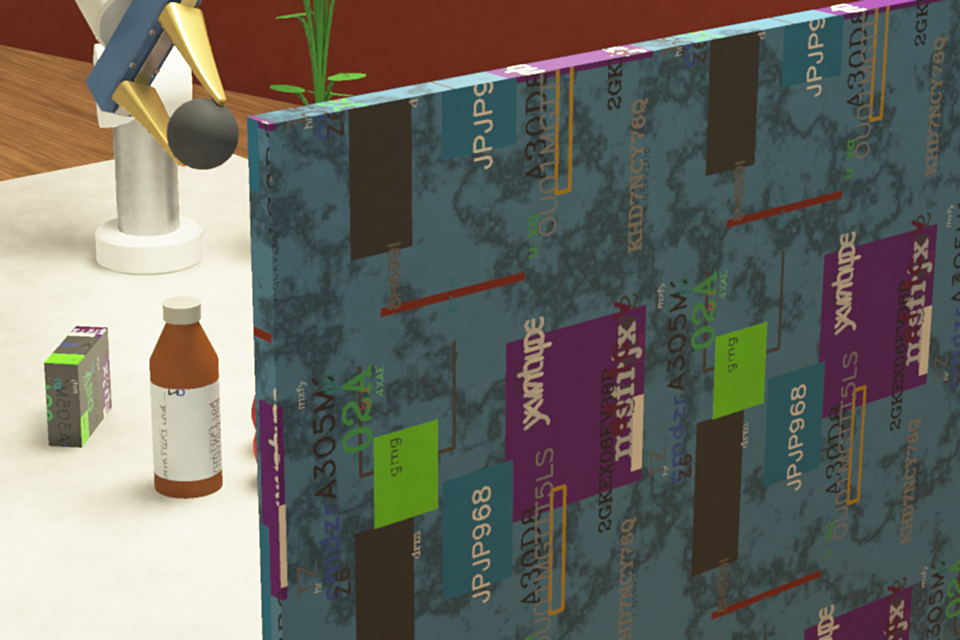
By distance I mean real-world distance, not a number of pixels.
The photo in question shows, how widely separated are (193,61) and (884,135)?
2.012ft

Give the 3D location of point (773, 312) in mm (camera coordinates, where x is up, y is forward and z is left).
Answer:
(5, 1518, -184)

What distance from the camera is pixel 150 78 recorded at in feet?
6.499

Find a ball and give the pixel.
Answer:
(202,134)

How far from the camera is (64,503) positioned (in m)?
1.876

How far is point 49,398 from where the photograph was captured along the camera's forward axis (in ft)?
6.467

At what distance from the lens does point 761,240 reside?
1.493 meters

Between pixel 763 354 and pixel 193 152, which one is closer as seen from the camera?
pixel 763 354

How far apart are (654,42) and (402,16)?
13.940 ft

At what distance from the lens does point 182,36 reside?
192.0cm

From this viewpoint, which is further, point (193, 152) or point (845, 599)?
point (193, 152)

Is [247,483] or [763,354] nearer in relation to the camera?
[763,354]

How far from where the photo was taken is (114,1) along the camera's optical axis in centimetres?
197.0

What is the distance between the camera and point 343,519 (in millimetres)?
1332

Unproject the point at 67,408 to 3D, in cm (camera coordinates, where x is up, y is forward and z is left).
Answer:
(-7.2, 197.2, 33.6)

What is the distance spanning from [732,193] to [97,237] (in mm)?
1100

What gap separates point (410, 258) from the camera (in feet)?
4.310

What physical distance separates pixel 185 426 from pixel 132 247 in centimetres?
56.5
